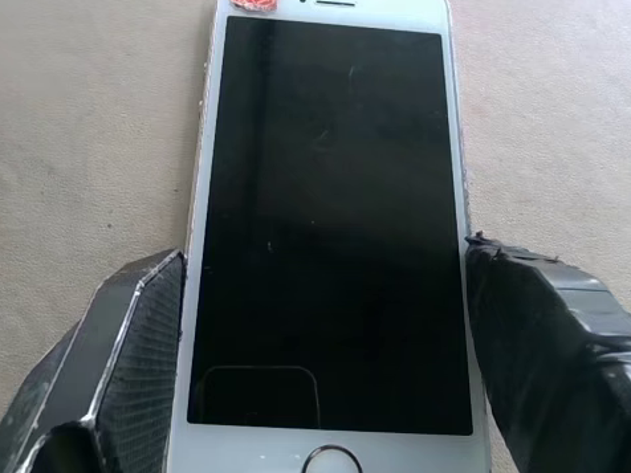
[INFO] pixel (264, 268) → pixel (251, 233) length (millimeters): 8
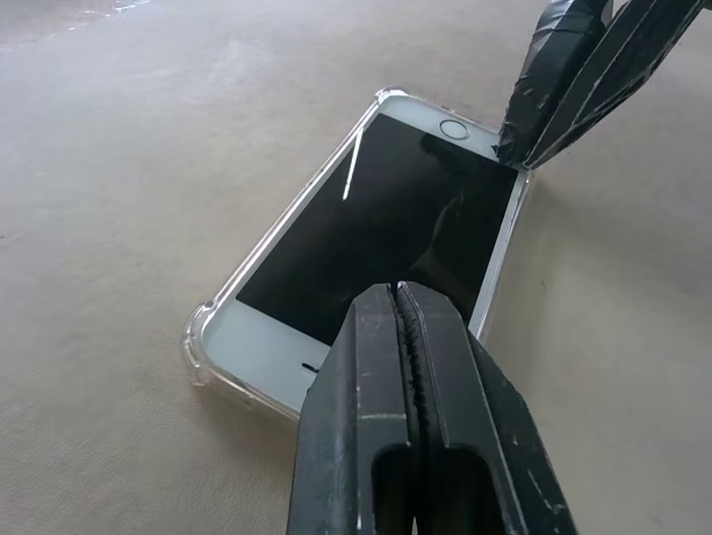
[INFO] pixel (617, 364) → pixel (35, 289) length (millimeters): 150
